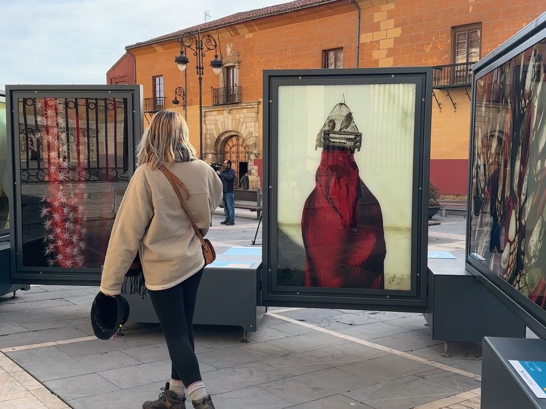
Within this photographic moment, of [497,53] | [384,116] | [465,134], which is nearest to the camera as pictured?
[497,53]

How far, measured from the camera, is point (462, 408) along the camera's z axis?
3.70 meters

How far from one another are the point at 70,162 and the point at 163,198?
322cm

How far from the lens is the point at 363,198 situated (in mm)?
5000

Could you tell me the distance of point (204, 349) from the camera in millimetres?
4881

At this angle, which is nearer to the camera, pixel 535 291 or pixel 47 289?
pixel 535 291

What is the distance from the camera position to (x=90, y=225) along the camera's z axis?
19.8 ft

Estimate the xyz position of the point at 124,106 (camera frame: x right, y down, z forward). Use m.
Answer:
(-1.46, -0.96, 5.84)

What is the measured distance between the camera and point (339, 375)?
4322mm

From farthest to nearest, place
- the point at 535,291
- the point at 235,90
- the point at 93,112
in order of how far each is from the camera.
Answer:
the point at 235,90 → the point at 93,112 → the point at 535,291

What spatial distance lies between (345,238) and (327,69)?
56.0 inches

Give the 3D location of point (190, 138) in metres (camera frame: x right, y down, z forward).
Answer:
(-4.87, -3.91, 35.11)

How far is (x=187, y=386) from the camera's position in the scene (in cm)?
328

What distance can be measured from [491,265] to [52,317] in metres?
4.21

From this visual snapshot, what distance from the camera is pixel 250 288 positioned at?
200 inches

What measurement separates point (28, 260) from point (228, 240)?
619cm

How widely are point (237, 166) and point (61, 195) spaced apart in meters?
25.2

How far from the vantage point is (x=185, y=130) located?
344 cm

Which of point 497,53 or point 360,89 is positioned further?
point 360,89

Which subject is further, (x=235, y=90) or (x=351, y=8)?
(x=235, y=90)

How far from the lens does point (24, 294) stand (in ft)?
23.1

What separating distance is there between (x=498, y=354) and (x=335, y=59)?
81.7ft

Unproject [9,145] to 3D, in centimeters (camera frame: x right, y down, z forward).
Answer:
(-266, -60, 598)
